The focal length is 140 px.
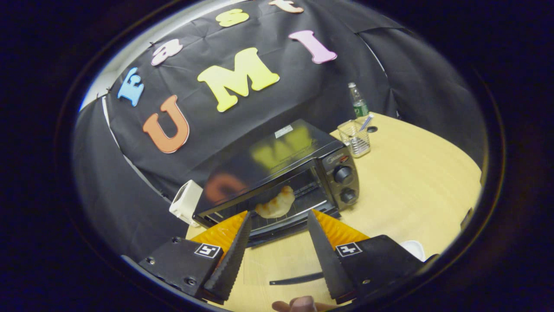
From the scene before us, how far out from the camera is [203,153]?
65.8 cm

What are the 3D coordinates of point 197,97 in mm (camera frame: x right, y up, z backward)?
(-403, 354, -546)

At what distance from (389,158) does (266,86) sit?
0.615 m

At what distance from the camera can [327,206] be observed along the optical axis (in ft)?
0.931

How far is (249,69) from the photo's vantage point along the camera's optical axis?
532 mm

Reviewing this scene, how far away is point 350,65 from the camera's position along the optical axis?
529mm

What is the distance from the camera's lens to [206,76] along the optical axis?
1.666 feet

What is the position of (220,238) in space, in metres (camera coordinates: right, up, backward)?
(-0.044, -0.071, -0.084)

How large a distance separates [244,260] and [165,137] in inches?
28.83

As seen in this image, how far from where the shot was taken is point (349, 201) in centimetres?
24.8

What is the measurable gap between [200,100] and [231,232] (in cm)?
70.4

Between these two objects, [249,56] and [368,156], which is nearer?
[368,156]

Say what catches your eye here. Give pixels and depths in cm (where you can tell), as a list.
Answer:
- counter (411,182)
- small white sticker (283,131): 37.9 cm
- electric oven (277,182): 21.4 cm
- bottle (358,104): 44.6 cm
- food (275,203)

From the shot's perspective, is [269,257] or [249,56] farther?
[249,56]

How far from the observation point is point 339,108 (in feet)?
2.121

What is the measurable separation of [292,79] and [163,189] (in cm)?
102.3

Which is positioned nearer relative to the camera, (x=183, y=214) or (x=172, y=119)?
(x=183, y=214)

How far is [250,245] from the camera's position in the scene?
0.966ft
